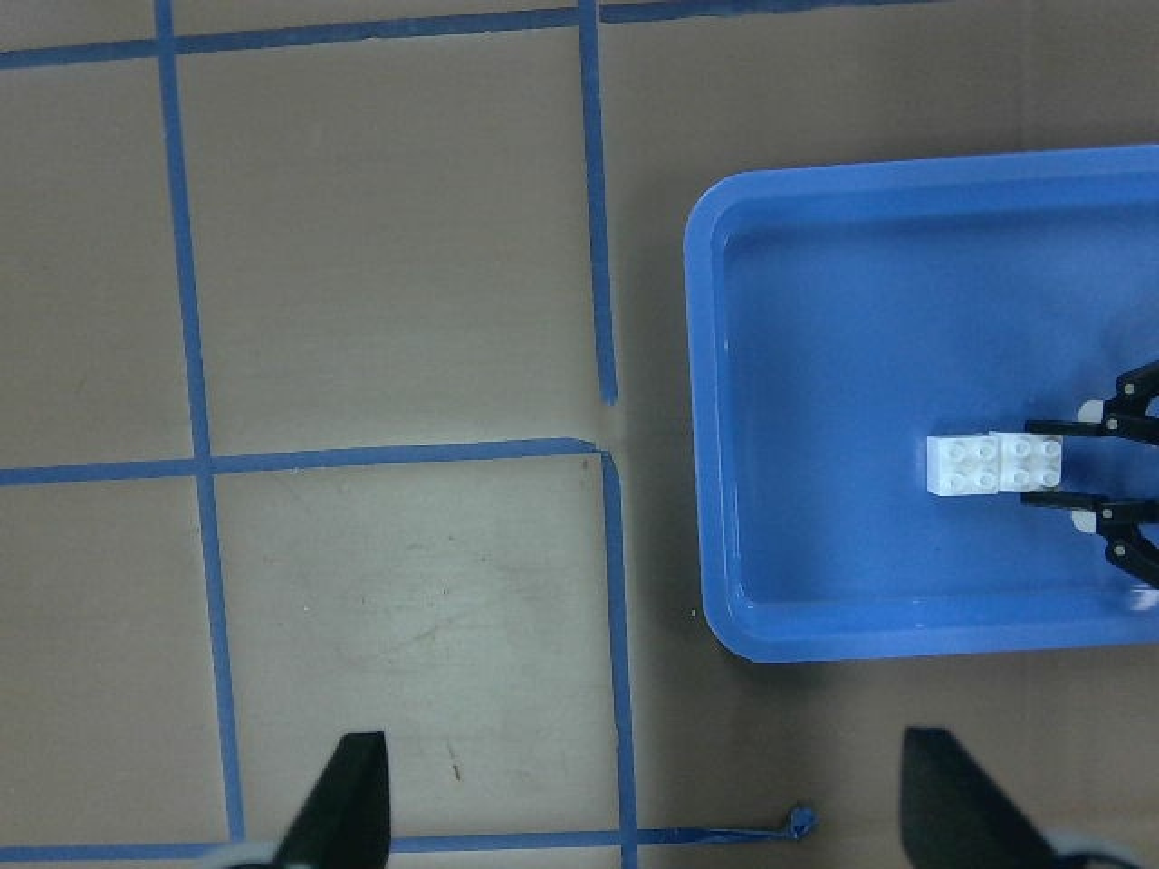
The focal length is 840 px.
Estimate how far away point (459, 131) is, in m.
0.478
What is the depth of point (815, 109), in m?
0.470
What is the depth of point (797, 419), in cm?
48.3
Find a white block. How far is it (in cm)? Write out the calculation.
Position in the image: (964, 462)
Edges: (964, 435), (964, 495)
Span in the image = 495 - 435 = 60 px
Real span ≈ 3.3 cm
Depth = focal length · real span / span in the image = 840 · 3.3 / 60 = 46.2 cm
